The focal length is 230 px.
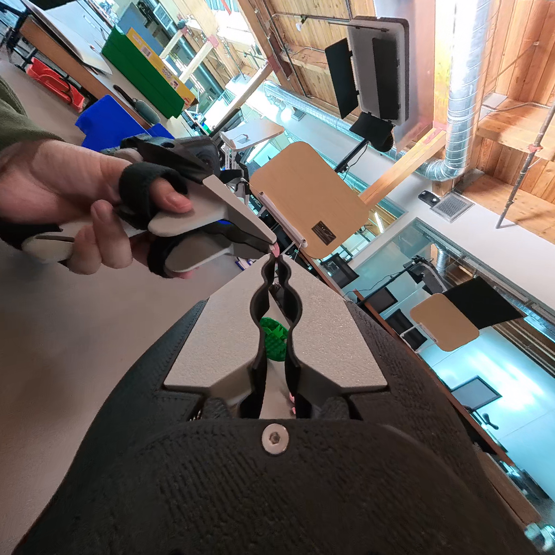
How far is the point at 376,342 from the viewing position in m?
0.077

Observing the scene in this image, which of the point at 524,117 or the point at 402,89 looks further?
the point at 524,117

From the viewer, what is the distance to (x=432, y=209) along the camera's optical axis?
3802 mm

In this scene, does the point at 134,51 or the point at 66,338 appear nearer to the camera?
the point at 66,338

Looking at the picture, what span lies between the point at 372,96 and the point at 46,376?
1048 mm

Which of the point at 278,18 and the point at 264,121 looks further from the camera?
the point at 278,18

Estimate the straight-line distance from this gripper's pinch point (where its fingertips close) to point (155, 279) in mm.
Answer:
225

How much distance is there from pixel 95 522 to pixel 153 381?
0.029 meters

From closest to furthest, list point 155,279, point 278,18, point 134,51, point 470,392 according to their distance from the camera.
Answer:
point 155,279 < point 134,51 < point 470,392 < point 278,18

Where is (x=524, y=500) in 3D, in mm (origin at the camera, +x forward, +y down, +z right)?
(2424, 2319, 2571)

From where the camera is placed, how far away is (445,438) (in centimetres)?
5.4

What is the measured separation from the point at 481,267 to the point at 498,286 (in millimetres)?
376

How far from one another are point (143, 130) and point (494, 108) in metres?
3.783

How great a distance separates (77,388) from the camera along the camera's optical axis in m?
0.160

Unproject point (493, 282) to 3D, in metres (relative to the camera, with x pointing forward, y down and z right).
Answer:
(3.401, 0.074, 3.152)

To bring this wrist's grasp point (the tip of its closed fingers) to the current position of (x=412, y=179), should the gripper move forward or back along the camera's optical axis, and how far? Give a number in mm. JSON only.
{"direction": "forward", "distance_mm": 3938}

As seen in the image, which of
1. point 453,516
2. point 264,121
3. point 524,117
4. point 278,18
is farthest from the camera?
point 278,18

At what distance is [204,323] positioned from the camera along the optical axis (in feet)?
0.280

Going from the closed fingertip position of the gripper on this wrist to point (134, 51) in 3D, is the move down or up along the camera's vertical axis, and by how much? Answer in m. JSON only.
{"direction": "up", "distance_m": 0.789}

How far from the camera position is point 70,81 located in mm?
465

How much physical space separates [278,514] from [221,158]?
1.761 meters

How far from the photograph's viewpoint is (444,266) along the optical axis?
13.742 ft

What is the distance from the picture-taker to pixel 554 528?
237.1cm

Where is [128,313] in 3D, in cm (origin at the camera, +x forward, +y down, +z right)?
(23.7, 3.6, -15.2)

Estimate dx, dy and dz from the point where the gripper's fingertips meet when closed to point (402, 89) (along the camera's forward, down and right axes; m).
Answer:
(0.526, -0.535, 0.366)

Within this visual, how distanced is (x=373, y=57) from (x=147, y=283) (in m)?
0.859

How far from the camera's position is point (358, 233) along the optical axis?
459.8cm
